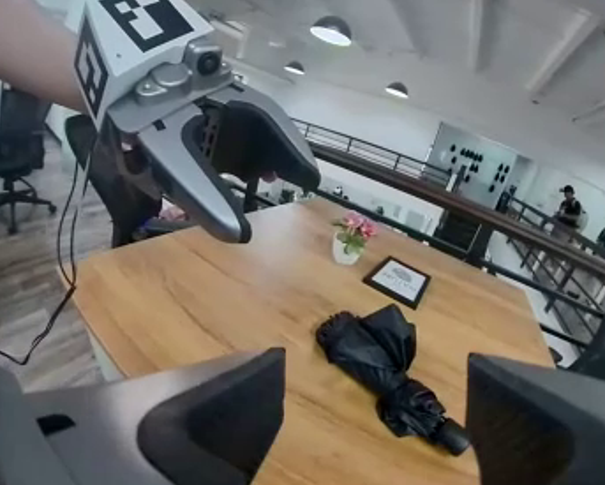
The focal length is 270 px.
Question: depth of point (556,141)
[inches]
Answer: ~144.4 in.

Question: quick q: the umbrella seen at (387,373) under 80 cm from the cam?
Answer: Yes.

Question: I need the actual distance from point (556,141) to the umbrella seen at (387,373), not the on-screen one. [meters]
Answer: ~6.416 m.

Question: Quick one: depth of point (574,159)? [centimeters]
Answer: ~354.7 cm.

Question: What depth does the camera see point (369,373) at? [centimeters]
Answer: ~36.2 cm.

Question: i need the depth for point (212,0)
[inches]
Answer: ~166.9 in.

